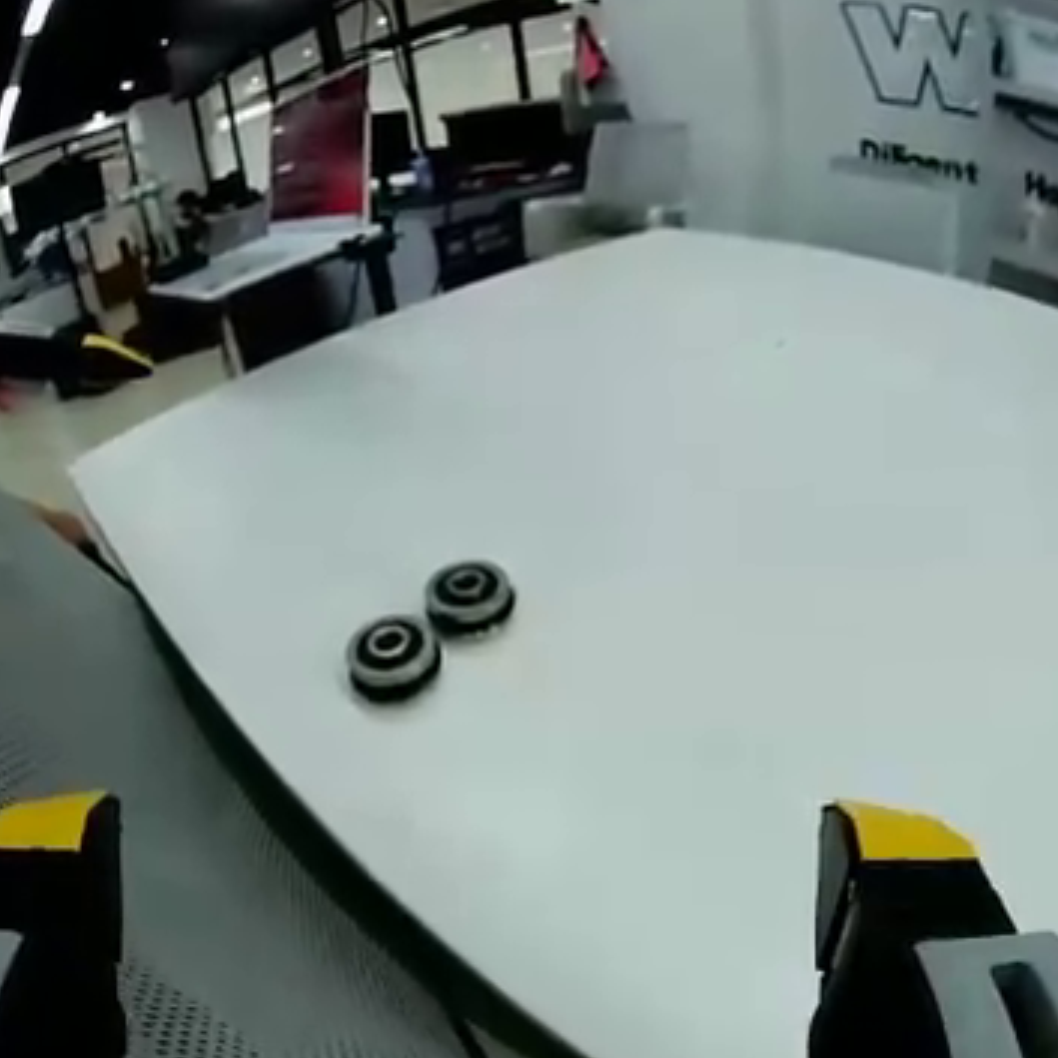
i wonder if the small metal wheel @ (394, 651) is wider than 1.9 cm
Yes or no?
yes
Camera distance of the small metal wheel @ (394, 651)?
27.4 cm
